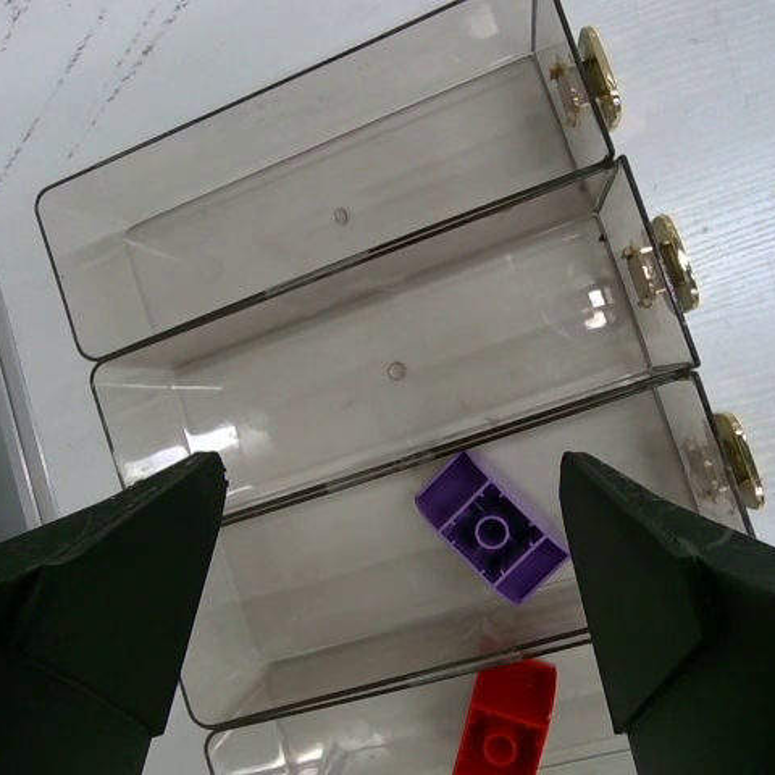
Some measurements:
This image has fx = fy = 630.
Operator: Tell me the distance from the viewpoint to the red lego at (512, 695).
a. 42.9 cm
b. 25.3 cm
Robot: b.
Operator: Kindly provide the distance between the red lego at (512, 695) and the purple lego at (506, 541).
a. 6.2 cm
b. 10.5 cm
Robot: a.
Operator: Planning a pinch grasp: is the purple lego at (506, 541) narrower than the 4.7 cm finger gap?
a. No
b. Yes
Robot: b.
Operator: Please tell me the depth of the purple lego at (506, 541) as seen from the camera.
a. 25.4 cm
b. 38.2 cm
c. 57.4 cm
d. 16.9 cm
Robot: a.
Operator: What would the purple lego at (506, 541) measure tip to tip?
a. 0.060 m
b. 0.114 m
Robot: a.
